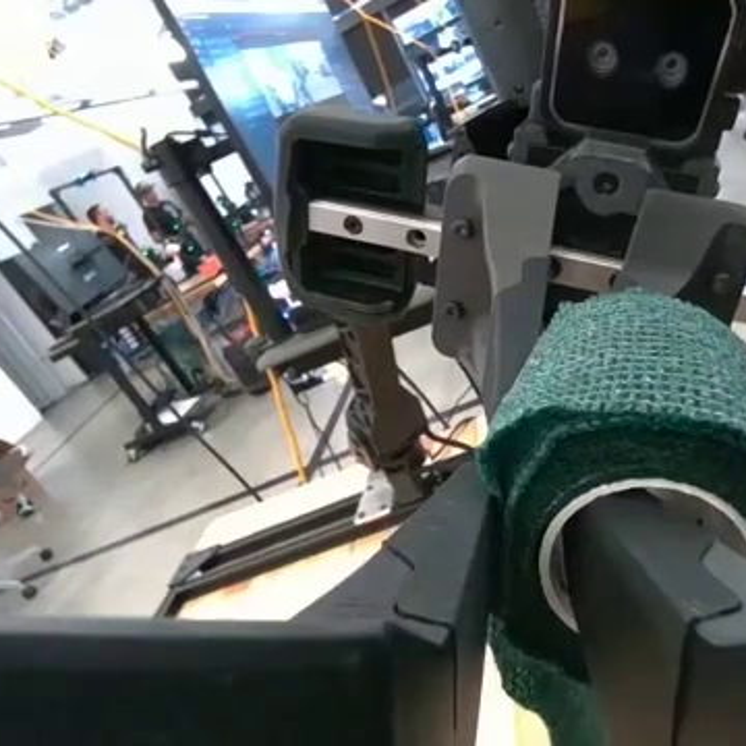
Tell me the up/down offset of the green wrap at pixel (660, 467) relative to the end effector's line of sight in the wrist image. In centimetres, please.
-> up by 1.5cm
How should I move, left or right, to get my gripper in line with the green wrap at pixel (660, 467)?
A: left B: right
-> B
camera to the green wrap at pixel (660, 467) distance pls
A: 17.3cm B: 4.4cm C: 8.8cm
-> C
